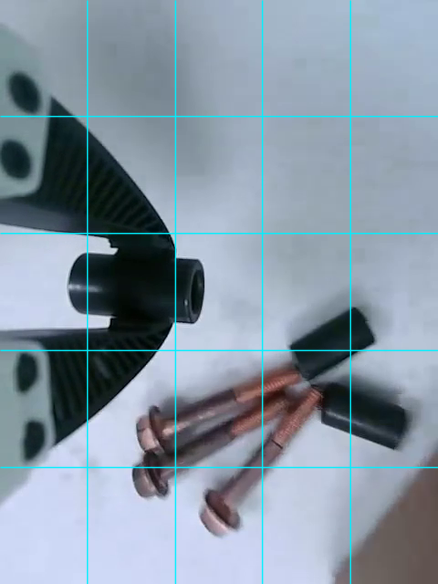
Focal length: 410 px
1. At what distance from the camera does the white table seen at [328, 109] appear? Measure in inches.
7.0 inches
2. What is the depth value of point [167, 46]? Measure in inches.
7.1 inches
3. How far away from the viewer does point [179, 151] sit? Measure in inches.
7.1 inches
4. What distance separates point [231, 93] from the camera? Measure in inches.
7.1 inches
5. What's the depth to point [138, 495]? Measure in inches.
7.3 inches
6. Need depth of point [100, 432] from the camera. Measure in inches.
7.3 inches
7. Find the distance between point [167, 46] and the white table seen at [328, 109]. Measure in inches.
3.0 inches
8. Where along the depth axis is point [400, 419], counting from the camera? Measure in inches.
6.6 inches
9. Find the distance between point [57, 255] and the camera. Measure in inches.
7.3 inches
